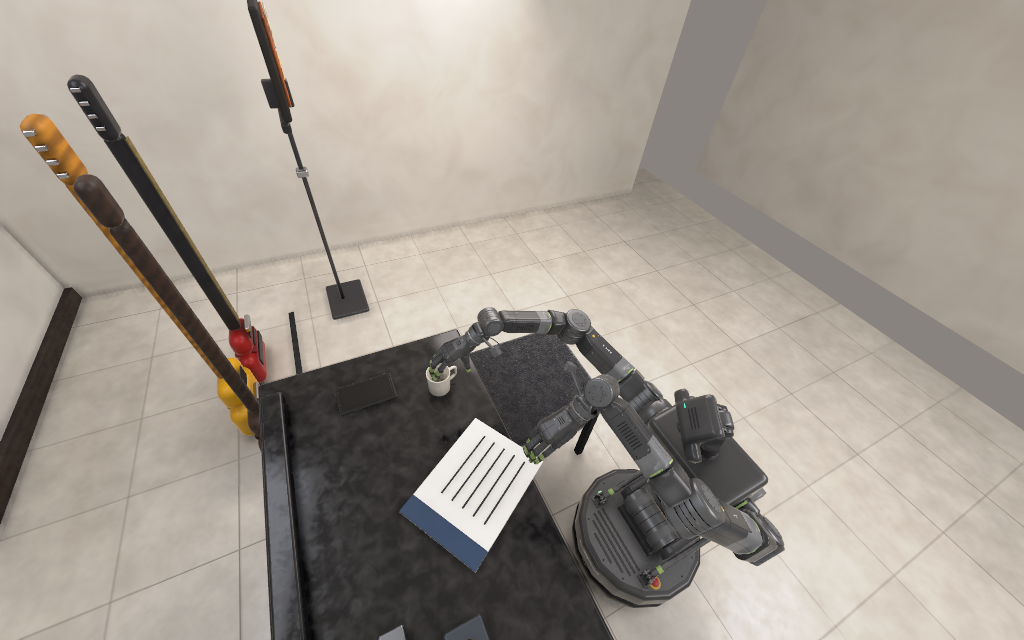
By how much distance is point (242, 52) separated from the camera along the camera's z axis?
7.212 feet

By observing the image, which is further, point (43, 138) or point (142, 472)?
point (142, 472)

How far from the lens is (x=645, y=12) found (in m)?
3.03

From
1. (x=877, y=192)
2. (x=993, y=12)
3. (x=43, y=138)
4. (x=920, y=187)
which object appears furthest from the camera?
(x=877, y=192)

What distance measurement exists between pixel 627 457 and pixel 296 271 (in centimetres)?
270.7

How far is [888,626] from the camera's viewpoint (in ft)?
5.62

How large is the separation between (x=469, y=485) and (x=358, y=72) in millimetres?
2589

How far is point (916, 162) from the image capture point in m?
3.04

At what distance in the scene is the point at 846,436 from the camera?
7.751 ft

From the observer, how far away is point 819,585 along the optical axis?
1802mm

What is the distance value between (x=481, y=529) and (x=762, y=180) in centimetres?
455.0

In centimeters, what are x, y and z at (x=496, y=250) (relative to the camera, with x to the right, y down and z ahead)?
(-13.4, -60.3, 340.2)

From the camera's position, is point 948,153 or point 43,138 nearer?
point 43,138

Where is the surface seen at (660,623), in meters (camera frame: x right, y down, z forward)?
(0.629, 1.285, 1.660)

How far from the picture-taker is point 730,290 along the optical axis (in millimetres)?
3254

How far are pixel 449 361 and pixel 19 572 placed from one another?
2.10 m

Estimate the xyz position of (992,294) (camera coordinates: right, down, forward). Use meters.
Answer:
(3.507, -0.186, 2.862)

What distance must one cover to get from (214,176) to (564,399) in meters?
2.63

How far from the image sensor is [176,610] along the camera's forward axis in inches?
61.99

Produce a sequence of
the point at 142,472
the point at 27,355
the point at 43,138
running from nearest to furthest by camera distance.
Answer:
the point at 43,138 < the point at 142,472 < the point at 27,355

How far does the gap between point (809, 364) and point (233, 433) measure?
3644 mm

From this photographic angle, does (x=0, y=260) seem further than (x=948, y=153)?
No

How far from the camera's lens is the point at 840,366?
2.75 meters
